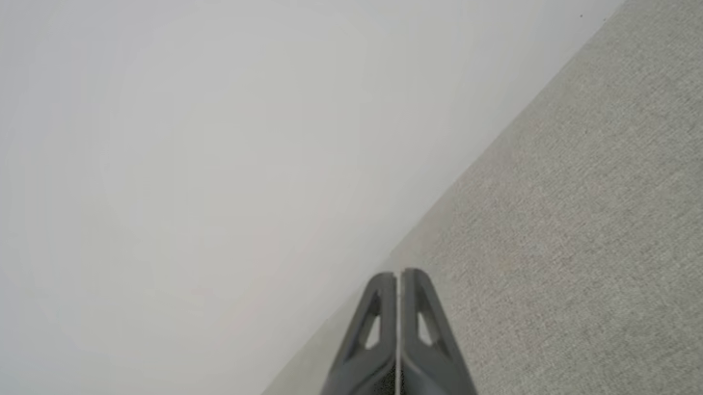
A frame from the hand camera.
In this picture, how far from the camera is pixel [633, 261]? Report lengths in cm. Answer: around 20 centimeters
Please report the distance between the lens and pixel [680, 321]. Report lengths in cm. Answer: around 17 centimeters
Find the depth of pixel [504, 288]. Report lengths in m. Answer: around 0.27 meters
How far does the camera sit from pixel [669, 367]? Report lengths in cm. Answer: around 16 centimeters
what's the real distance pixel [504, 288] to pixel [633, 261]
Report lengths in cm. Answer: around 8 centimeters
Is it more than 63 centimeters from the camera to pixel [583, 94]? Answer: no
